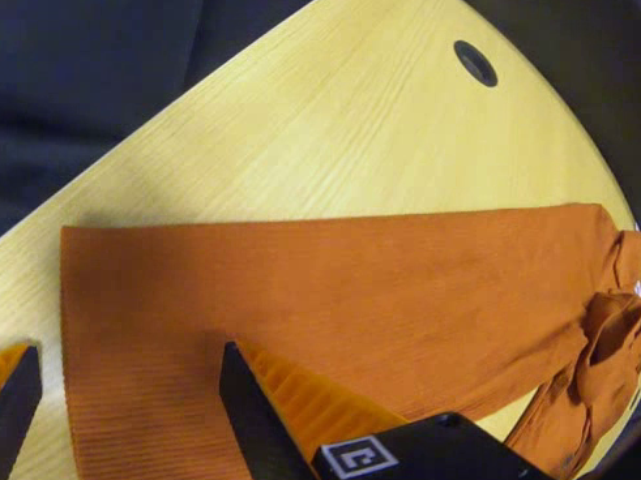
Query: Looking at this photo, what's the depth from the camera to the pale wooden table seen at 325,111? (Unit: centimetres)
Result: Looks like 21.7 cm.
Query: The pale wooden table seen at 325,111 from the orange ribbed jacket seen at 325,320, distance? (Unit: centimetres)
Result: Estimated: 12.1 cm.
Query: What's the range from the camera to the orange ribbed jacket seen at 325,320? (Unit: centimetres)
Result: 17.7 cm, roughly.
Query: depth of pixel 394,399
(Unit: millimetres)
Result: Roughly 189 mm from the viewpoint.
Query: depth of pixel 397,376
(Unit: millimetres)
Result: Roughly 192 mm from the viewpoint.
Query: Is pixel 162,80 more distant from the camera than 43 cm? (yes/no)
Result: yes
